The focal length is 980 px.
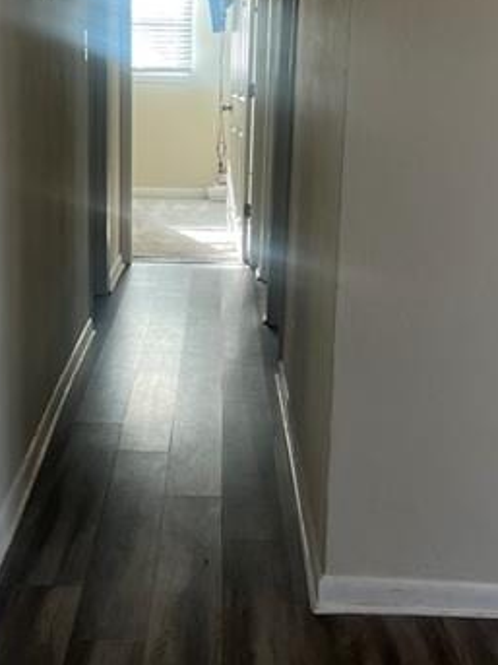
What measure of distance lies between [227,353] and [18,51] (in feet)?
6.74

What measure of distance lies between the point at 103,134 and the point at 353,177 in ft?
9.23

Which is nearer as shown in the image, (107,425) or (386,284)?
(386,284)

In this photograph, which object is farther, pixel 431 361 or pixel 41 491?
pixel 41 491

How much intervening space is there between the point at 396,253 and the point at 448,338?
0.25m

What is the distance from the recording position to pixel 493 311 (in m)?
2.36

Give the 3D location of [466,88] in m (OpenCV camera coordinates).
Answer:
(0.48, -0.55, 2.21)

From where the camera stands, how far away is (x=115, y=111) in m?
5.28

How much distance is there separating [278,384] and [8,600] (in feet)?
5.78

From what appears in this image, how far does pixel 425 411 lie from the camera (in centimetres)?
243

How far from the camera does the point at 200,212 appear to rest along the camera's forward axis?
784 cm

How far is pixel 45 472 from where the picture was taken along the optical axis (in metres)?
3.22

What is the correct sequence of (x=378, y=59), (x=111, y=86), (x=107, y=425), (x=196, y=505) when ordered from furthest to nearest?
(x=111, y=86) > (x=107, y=425) > (x=196, y=505) > (x=378, y=59)

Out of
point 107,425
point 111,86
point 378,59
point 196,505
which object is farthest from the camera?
point 111,86

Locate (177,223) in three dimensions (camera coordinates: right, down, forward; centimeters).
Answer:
(-54, -82, 734)

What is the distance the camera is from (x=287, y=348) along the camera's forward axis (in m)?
3.85

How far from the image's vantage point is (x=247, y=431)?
3618 mm

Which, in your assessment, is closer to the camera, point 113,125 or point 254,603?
point 254,603

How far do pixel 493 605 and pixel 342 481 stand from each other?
0.50 metres

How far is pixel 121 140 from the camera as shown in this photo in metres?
5.55

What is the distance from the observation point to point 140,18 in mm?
8107

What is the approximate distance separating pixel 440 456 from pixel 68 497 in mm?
1204

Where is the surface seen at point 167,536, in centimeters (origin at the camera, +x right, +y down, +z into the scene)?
(-24, 58, 286)
